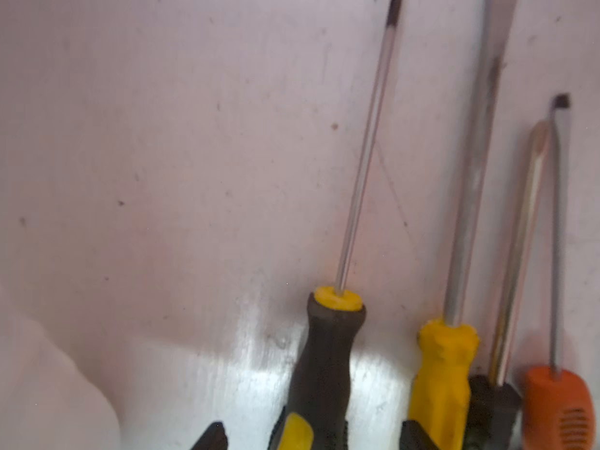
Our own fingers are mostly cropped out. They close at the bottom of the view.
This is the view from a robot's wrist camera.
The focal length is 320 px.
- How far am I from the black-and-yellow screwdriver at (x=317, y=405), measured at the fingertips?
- 1 cm
